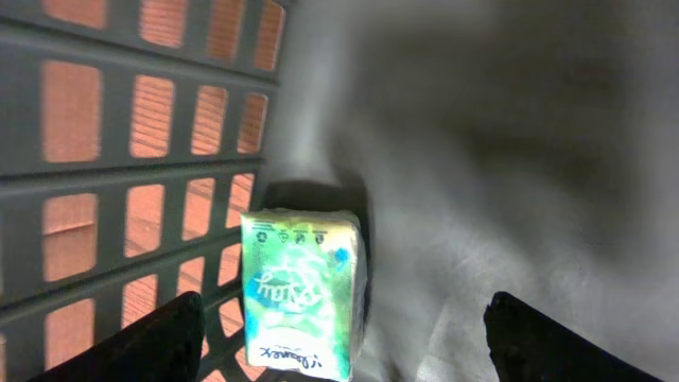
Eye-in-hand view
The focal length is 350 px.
the spot at pixel (406,230) camera range (cm)	15.6
range to the spot at pixel (131,236) (cm)	11.6
farther of the spot at pixel (96,118) and the spot at pixel (568,273)	spot at pixel (568,273)
camera depth of the spot at pixel (539,113) (cm)	12.9
